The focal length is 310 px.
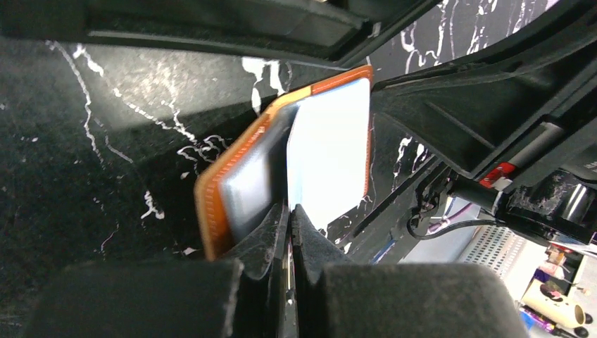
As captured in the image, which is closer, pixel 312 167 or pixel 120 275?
pixel 120 275

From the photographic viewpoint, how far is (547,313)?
92.82 inches

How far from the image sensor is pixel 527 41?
0.526ft

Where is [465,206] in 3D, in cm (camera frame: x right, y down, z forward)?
(28.5, 5.7, 49.8)

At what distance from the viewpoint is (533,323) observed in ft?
7.946

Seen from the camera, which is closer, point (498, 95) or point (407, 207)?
point (498, 95)

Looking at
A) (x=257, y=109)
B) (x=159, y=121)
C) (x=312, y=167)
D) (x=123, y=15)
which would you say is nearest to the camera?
(x=123, y=15)

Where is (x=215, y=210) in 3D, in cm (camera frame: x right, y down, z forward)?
(-3.2, 1.6, 12.8)

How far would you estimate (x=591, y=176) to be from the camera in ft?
0.551

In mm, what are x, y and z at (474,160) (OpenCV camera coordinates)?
(109, -7, 182)

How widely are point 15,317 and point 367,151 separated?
0.661 ft

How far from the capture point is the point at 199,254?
0.526ft

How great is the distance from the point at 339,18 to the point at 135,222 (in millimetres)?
115

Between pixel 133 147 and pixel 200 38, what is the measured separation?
2.13 inches

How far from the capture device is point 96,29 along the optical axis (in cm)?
7.0

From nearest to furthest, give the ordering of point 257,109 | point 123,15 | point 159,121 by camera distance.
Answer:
point 123,15, point 159,121, point 257,109

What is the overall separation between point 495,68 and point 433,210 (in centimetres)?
27.2

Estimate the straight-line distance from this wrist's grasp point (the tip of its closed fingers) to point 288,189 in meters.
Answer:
0.011

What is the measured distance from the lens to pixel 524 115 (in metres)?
0.157

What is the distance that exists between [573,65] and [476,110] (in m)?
0.043

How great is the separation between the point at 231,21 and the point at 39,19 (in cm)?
4.6

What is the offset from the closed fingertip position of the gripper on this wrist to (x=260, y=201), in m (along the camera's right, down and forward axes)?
(-0.013, -0.004, -0.006)

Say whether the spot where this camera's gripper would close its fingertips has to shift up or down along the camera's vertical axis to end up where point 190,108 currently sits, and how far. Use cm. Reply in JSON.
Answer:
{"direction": "up", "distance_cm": 4.4}

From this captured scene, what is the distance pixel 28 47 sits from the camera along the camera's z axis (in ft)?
0.286

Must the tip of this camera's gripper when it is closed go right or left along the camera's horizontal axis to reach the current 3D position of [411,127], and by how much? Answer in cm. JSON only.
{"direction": "right", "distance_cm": 7.8}

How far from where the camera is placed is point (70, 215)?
11.1cm

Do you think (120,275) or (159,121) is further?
(159,121)
